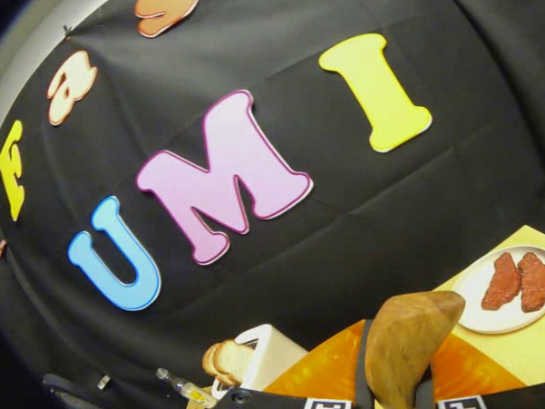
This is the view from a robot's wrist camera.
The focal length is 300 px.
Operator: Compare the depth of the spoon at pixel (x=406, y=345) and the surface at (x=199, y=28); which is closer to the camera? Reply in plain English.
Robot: The spoon at pixel (x=406, y=345) is closer.
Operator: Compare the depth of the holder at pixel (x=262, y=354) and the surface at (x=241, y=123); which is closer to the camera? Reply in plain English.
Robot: The holder at pixel (x=262, y=354) is closer.
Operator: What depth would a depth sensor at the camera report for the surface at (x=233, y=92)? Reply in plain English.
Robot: Its depth is about 63.9 centimetres.
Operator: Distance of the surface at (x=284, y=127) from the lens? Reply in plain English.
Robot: 63.6 centimetres or so.
